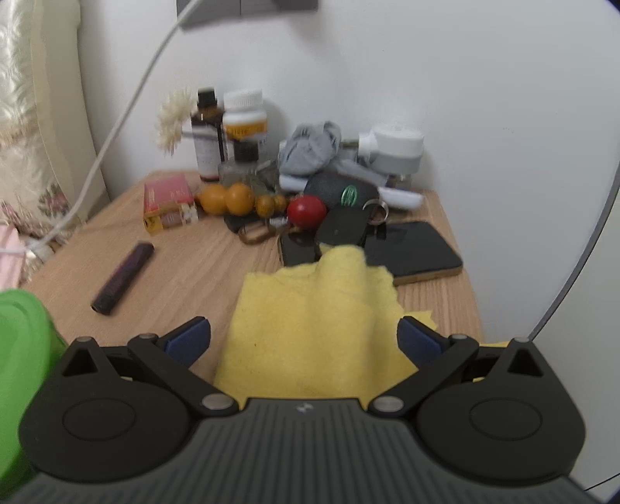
Query: depth from camera for the surface at (266, 313)
Answer in a sentence.
Result: The camera's distance to the surface at (266, 313) comes out to 5.3in.
Query: Please estimate how far the surface at (493, 176) lies from the surface at (547, 243). Answer in a sentence.
Result: The real-world distance between the surface at (493, 176) and the surface at (547, 243) is approximately 6.2in.
Query: How far away from the viewer does the surface at (547, 243) sit? Answer in a sentence.
Result: Along the camera's viewing axis, the surface at (547, 243) is 12.8in out.
Query: Please report the distance between the lens and the surface at (493, 176). Answer in a sentence.
Result: The estimated depth of the surface at (493, 176) from the camera is 11.8in.
